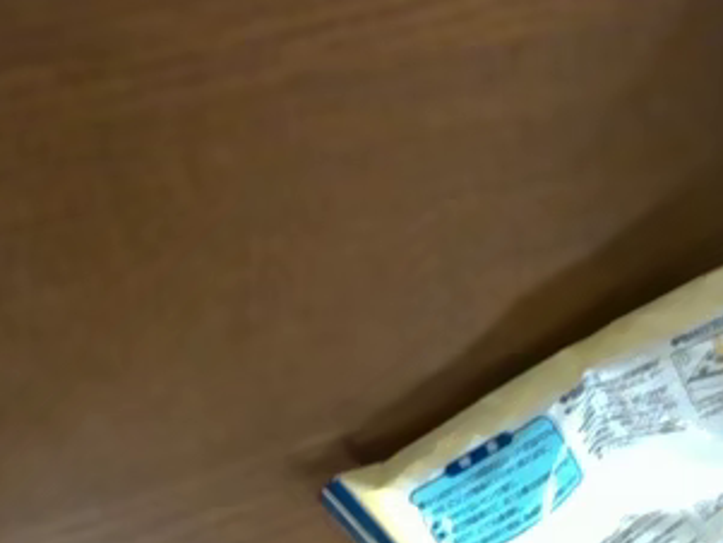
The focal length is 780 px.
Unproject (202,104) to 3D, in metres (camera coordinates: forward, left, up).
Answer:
(0.272, 0.053, 0.056)

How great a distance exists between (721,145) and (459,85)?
3.95 inches

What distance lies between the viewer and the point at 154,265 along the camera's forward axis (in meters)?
0.281

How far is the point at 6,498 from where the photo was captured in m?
0.294

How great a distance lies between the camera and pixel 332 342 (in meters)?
0.290

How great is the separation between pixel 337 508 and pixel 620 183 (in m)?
0.159

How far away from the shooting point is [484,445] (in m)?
0.274

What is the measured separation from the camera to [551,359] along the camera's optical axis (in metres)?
0.284

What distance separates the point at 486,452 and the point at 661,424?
0.205 feet

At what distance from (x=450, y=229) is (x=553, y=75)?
65 mm

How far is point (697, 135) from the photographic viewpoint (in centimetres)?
28.3

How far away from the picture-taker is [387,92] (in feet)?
0.902

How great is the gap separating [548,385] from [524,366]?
2.3 cm

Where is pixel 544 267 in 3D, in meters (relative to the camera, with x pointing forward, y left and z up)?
(0.289, -0.068, 0.001)

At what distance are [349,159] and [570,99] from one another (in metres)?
0.081

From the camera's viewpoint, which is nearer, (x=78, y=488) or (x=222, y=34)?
(x=222, y=34)

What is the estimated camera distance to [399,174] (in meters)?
0.280

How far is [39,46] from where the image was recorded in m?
0.266

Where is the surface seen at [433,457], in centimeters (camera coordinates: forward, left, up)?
(27.8, -2.6, -6.7)

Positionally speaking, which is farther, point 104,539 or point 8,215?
point 104,539
